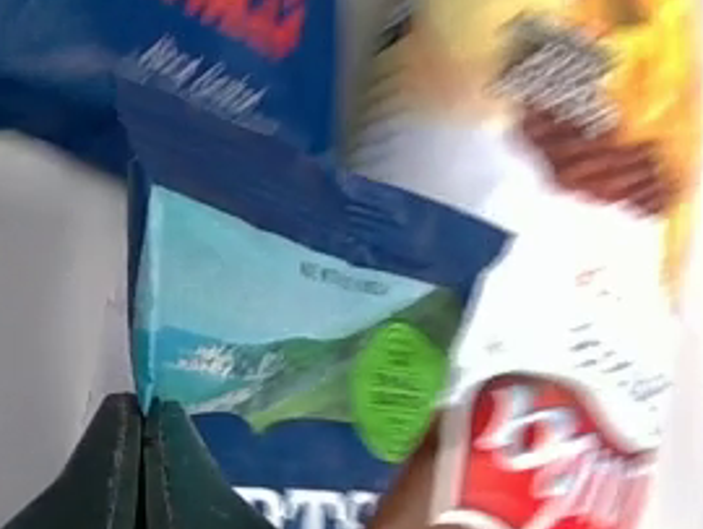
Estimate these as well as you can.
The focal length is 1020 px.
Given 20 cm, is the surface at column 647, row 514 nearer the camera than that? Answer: No.
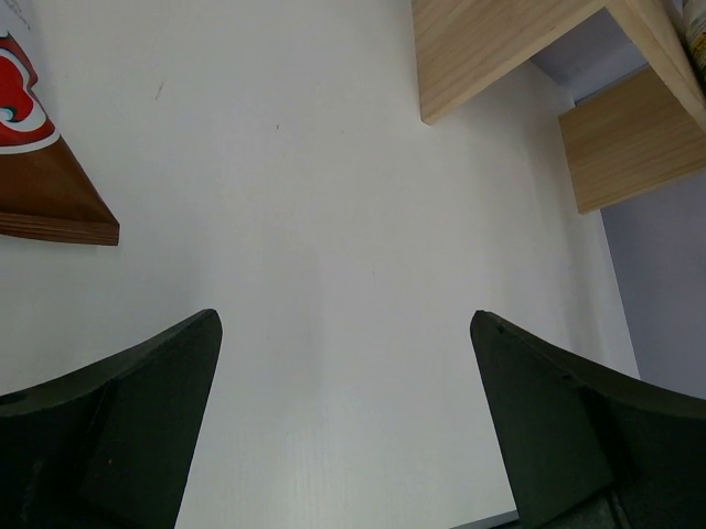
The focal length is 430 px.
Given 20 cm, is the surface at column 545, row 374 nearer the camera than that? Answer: Yes.
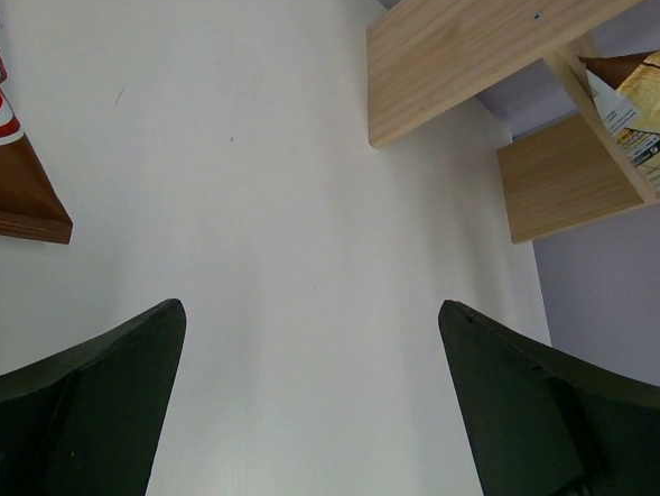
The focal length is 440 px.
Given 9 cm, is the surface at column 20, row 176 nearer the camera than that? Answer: No.
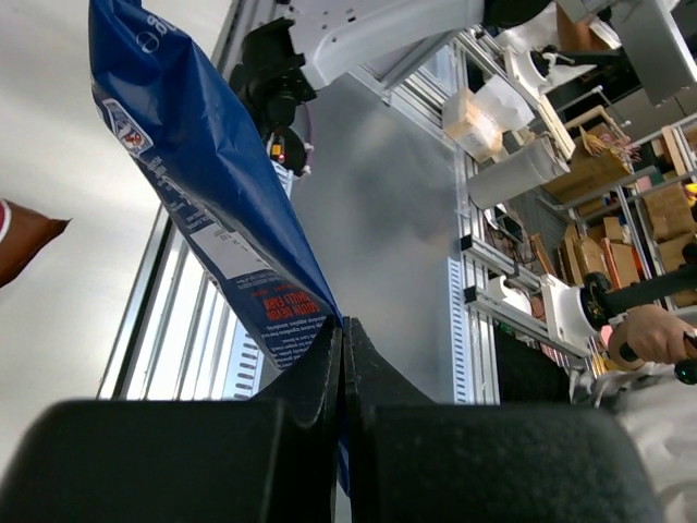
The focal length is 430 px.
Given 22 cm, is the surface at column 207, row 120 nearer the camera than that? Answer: Yes.
